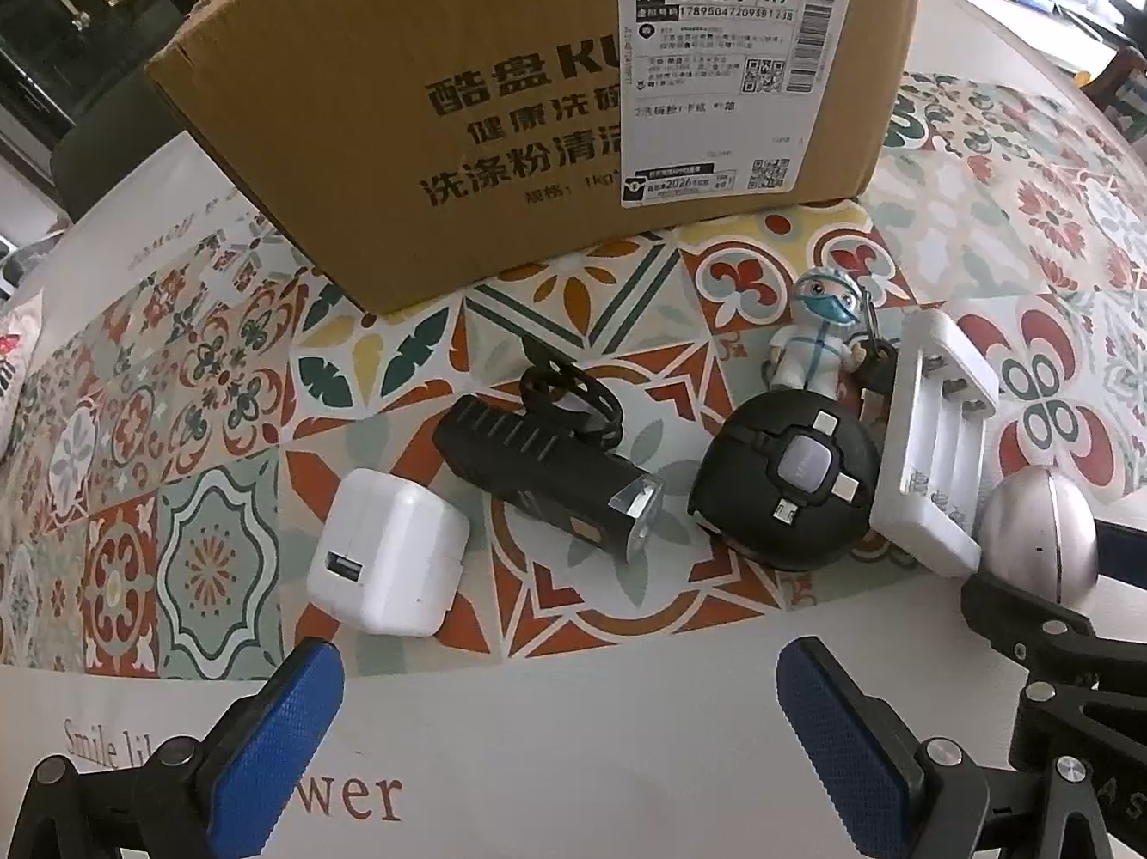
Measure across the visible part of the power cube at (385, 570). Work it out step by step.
Actual span ≈ 4.4 cm
Endpoints: (364, 632), (416, 482)
Span in the image = sqrt((416 - 364)^2 + (632 - 482)^2) = 159 px
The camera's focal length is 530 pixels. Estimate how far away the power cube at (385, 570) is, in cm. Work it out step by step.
Distance from the camera = focal length * actual span / span in the image = 530 * 4.4 / 159 = 14.7 cm
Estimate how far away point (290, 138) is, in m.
0.115
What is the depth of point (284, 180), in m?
0.129
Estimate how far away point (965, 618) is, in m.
0.136
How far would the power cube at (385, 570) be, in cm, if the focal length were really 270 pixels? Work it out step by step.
Distance from the camera = focal length * actual span / span in the image = 270 * 4.4 / 159 = 7.5 cm
